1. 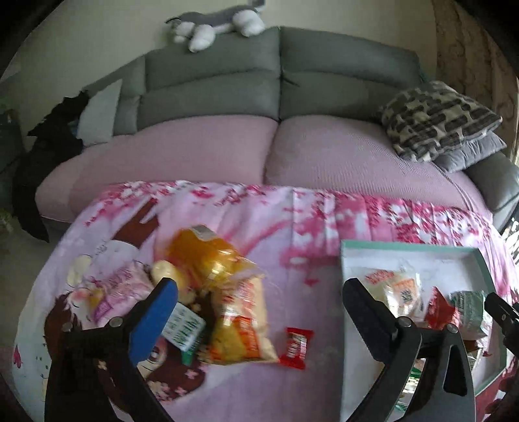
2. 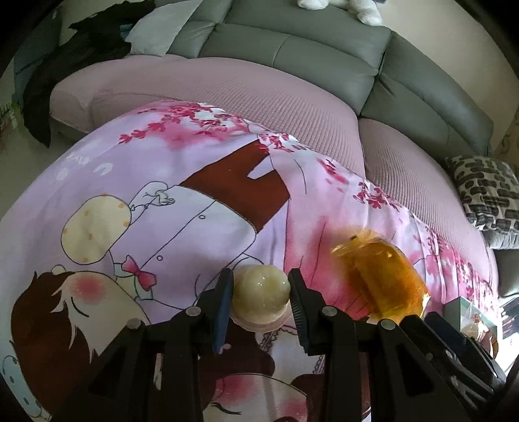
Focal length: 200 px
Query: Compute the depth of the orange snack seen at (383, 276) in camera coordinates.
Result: 12.9 centimeters
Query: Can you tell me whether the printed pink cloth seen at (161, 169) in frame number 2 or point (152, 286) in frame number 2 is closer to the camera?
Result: Point (152, 286) in frame number 2
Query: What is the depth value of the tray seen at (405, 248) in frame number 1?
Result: 21.6 centimeters
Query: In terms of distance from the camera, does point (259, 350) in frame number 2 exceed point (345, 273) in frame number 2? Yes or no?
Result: No
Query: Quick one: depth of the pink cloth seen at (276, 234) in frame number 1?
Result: 27.3 centimeters
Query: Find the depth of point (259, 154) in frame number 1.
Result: 53.0 centimeters
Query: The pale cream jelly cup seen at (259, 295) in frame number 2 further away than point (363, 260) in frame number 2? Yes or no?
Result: No
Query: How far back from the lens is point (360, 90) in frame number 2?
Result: 59.9 centimeters
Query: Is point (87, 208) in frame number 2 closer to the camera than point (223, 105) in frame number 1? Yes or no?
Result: Yes
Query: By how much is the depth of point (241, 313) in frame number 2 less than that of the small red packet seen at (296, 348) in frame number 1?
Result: 4.4 centimeters
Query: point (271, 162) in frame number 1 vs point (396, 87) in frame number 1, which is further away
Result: Point (396, 87) in frame number 1
